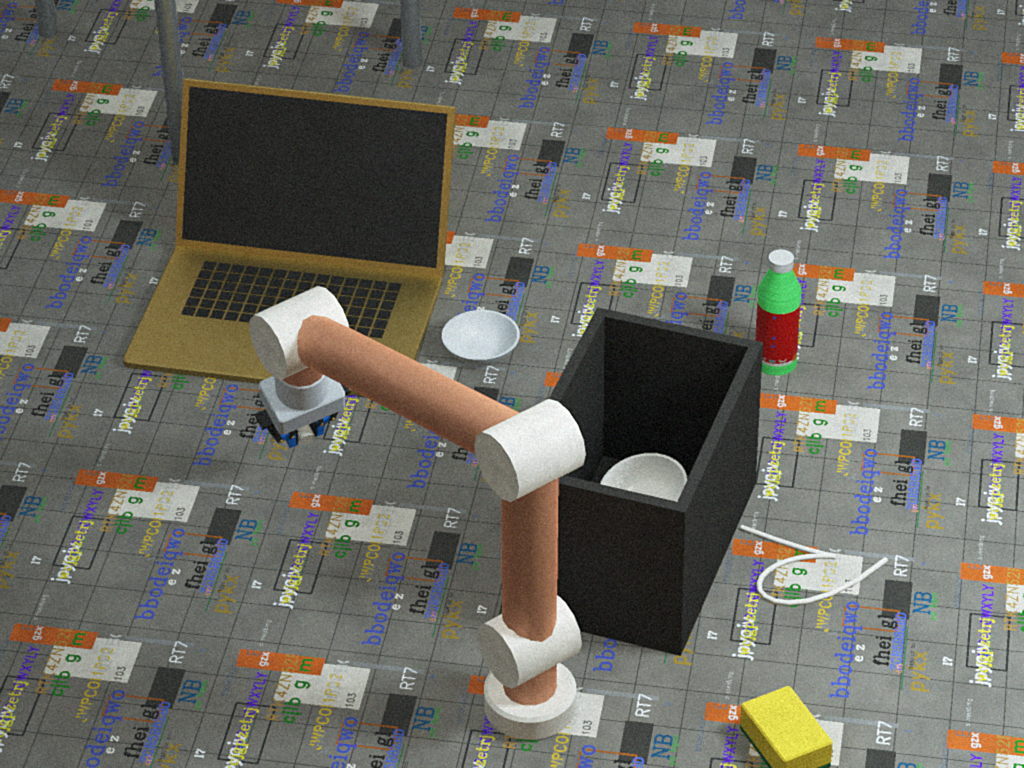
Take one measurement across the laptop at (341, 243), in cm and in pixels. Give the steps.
Physical span: about 35.9 cm
Endpoints: (176, 226), (445, 254)
Span in pixels = sqrt((445 - 176)^2 + (254 - 226)^2) = 270 px
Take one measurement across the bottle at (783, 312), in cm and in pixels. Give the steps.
Physical span: about 5.1 cm
Endpoints: (757, 311), (799, 314)
Span in pixels = sqrt((799 - 757)^2 + (314 - 311)^2) = 42 px
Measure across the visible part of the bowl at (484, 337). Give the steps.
Physical span: about 9.5 cm
Endpoints: (442, 337), (518, 337)
Span in pixels = 518 - 442 = 76 px
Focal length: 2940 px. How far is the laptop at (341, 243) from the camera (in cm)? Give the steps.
Depth = focal length * physical span / span in pixels = 2940 * 35.9 / 270 = 390.9 cm
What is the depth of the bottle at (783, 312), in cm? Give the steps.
Depth = focal length * physical span / span in pixels = 2940 * 5.1 / 42 = 357.0 cm
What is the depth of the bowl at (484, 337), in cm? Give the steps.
Depth = focal length * physical span / span in pixels = 2940 * 9.5 / 76 = 367.5 cm
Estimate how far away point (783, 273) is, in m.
3.57
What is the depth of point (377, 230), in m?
3.80
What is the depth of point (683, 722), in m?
3.22
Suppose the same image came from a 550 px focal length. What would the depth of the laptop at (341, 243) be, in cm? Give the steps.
Depth = focal length * physical span / span in pixels = 550 * 35.9 / 270 = 73.1 cm
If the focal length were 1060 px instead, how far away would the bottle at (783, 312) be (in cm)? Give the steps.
Depth = focal length * physical span / span in pixels = 1060 * 5.1 / 42 = 128.7 cm
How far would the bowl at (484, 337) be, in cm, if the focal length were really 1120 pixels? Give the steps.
Depth = focal length * physical span / span in pixels = 1120 * 9.5 / 76 = 140.0 cm
